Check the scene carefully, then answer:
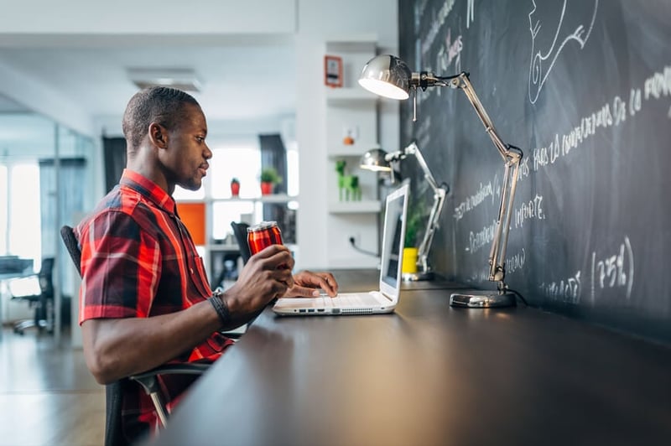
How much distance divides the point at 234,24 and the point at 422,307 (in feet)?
9.35

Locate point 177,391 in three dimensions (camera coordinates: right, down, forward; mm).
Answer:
(-327, 348, 1110)

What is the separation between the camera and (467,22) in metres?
1.90

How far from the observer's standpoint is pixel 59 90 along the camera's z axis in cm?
654

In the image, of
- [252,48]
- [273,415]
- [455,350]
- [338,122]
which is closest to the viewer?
[273,415]

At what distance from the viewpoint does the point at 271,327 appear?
1058 mm

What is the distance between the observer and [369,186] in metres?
3.59

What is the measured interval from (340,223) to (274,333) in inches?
103

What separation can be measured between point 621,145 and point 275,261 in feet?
2.23

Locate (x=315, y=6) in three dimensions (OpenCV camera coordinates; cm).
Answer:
(-13, -144, 357)

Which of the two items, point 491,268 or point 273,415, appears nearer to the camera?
point 273,415

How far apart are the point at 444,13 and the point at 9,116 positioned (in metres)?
5.37

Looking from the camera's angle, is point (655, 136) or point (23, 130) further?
point (23, 130)

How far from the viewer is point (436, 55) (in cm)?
243

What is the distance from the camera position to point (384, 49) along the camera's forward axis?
3.64 meters

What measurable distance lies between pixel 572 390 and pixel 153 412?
0.86m

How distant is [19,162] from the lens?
6.00 m

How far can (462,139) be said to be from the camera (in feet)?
6.51

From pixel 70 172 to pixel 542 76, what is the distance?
265 inches

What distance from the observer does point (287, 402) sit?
21.9 inches

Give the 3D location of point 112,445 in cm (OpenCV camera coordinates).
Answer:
(-44, 44, 106)

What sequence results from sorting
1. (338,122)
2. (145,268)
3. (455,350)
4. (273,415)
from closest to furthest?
(273,415)
(455,350)
(145,268)
(338,122)

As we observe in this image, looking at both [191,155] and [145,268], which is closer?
[145,268]
